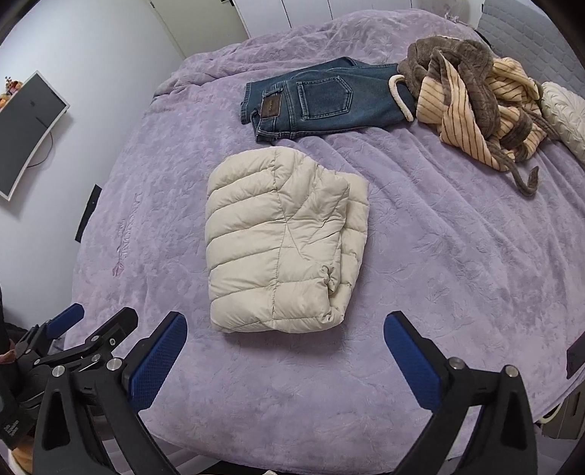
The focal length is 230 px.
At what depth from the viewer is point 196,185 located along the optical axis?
53.8 centimetres

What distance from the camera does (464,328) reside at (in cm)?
28.4

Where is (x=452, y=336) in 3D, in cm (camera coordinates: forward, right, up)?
(28.4, 25.6, -15.3)

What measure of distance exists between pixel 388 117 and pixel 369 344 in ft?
1.525

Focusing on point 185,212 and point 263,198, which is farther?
point 185,212

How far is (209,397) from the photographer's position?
30.2 centimetres

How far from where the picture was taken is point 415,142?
43.0 centimetres

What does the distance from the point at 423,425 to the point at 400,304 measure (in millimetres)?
205

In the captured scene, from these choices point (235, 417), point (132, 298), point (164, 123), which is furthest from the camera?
point (164, 123)

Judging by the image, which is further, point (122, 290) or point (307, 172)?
point (122, 290)

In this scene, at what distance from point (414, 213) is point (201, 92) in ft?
3.034

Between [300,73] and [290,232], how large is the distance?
0.480 metres

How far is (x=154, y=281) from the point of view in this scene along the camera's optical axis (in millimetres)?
444

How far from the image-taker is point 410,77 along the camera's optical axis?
1.347 feet

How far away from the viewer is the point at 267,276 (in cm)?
28.4

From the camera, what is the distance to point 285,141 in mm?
518

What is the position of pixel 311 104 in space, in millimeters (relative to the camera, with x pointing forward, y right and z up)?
(500, 47, 322)

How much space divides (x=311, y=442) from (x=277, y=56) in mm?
1199

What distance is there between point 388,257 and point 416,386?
0.944ft

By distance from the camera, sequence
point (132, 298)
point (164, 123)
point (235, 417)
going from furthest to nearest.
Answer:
point (164, 123) > point (132, 298) > point (235, 417)

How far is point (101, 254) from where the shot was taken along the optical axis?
53.3 cm

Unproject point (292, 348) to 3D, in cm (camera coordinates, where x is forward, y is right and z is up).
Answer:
(32.1, 0.1, -16.4)

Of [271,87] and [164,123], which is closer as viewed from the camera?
[271,87]
